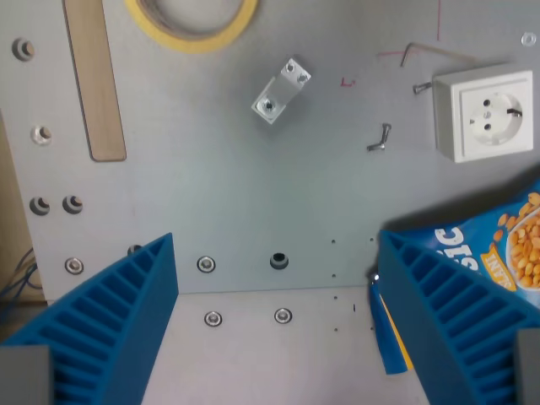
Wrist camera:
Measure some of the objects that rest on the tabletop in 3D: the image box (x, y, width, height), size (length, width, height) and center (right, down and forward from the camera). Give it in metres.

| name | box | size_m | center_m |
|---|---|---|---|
| white power socket | [433, 65, 100, 98] | [0.065, 0.064, 0.048] | [0.168, -0.073, 0.410] |
| metal bracket | [251, 58, 60, 66] | [0.051, 0.022, 0.031] | [0.009, -0.091, 0.415] |

